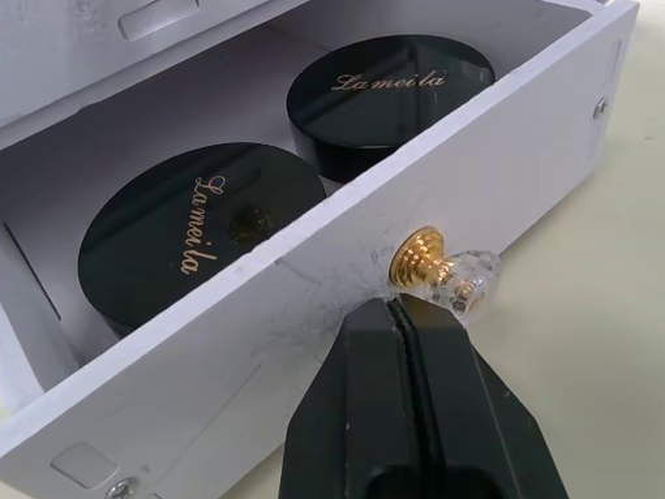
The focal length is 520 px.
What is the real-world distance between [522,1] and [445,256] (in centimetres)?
5.9

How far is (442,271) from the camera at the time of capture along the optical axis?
0.094 m

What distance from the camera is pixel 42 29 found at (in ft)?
0.313

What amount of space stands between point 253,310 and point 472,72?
0.080 m

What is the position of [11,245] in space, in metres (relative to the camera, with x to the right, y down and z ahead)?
(-0.072, -0.001, 0.115)

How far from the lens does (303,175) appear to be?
4.29 inches

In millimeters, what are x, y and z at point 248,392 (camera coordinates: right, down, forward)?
(-14, 24, 85)

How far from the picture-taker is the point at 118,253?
99 mm

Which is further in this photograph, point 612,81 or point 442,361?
point 612,81

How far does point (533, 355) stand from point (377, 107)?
2.59 inches

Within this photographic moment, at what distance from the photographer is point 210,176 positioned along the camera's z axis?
110mm

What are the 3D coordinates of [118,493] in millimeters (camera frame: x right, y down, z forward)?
(-33, 37, 77)

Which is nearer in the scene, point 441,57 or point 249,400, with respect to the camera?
point 249,400

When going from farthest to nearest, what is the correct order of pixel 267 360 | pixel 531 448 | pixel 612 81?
pixel 612 81 → pixel 267 360 → pixel 531 448

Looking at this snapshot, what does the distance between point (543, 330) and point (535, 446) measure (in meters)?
0.062

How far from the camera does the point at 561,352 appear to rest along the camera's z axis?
0.113m

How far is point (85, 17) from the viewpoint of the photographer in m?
0.098

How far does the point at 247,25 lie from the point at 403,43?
0.038 meters

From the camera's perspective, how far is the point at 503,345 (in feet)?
0.382

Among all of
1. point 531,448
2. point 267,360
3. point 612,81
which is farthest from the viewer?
point 612,81

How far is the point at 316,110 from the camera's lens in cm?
11.9

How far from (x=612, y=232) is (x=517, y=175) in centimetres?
4.4

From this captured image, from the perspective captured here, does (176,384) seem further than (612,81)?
No
